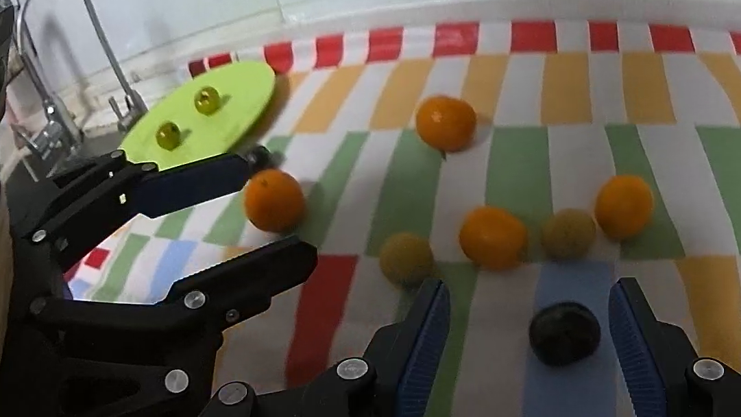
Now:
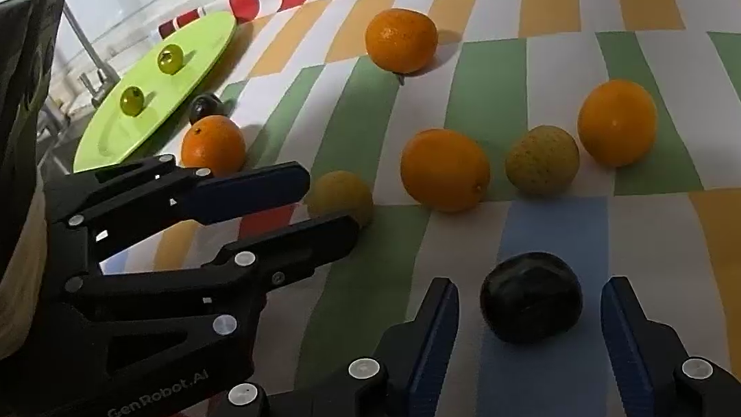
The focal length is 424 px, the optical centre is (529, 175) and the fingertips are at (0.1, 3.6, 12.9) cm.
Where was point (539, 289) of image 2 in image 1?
[573, 326]
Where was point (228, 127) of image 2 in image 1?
[291, 183]
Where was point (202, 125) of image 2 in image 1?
[267, 178]
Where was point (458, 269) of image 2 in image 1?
[503, 312]
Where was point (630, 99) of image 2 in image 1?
[634, 189]
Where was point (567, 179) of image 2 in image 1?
[586, 248]
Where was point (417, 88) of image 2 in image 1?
[457, 164]
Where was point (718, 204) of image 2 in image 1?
[696, 267]
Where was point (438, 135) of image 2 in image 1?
[488, 210]
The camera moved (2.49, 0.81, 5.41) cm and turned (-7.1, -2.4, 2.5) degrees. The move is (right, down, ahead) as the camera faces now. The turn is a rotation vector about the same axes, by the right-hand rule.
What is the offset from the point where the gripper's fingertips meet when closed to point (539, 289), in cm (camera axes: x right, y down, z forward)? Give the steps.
Match in image 1: (573, 326)
Lens distortion: too large to triangulate
Depth ~ 11.9 cm
Right of the camera = (x - centre x) * depth / focal length = (539 - 529) * 11.9 / 424 = 0.3 cm
Down from the camera = (y - centre y) * depth / focal length = (289 - 175) * 11.9 / 424 = 3.2 cm
From the fingertips = (right, down, depth) - fingertips = (0.3, 3.2, 11.9) - (0.1, 3.6, 12.9) = (0.2, -0.4, -1.0) cm
Would the fingertips close on that exact spot? yes
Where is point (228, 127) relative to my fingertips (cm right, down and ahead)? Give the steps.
Match in image 1: (291, 183)
Lens distortion: too large to triangulate
Depth ~ 18.8 cm
Right of the camera ~ -16.5 cm
Down from the camera ~ -2.6 cm
From the fingertips = (right, down, depth) - fingertips = (-16.5, -2.6, 18.8) - (0.1, 3.6, 12.9) = (-16.6, -6.2, 5.9) cm
Would the fingertips close on that exact spot? no
